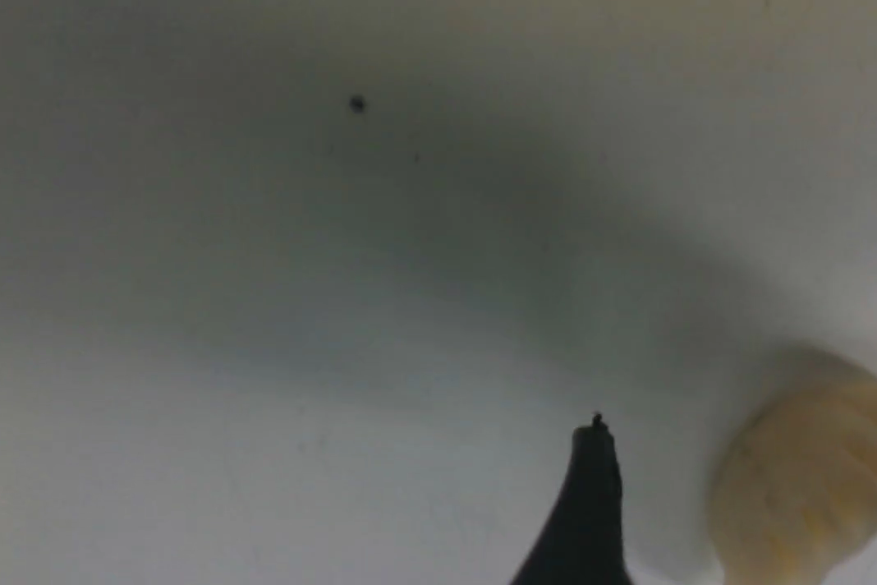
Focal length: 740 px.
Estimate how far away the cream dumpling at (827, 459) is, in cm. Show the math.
Actual span ~ 3.1 cm
Edge pixels: (790, 395), (872, 536)
Apparent span = sqrt((872 - 790)**2 + (536 - 395)**2) = 163 px
Depth = focal length * actual span / apparent span = 740 * 3.1 / 163 = 14.1 cm
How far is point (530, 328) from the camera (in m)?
0.15
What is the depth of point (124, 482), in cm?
16.0
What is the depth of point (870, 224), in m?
0.14
